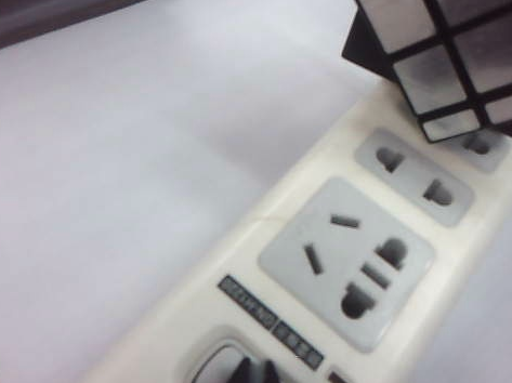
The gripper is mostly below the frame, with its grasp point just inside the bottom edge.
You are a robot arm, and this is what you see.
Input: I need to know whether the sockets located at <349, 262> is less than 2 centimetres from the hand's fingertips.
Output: No.
